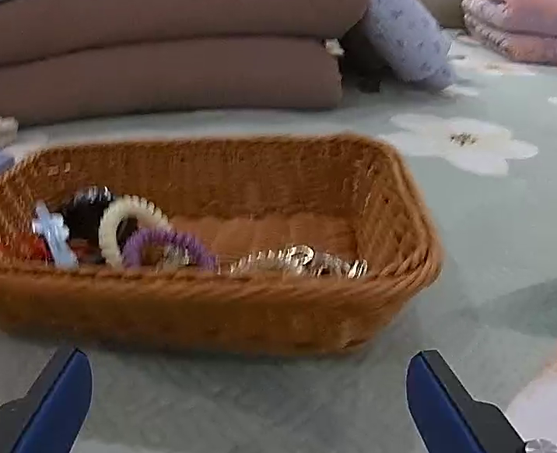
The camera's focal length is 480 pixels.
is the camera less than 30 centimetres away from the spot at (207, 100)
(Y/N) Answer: N
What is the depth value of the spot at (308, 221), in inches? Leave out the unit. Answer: 13.6
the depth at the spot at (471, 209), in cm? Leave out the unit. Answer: 37.6
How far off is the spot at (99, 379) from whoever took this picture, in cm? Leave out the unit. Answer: 22.7
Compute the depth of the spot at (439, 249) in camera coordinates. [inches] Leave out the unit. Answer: 8.3
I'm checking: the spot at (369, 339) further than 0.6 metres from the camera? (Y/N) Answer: N
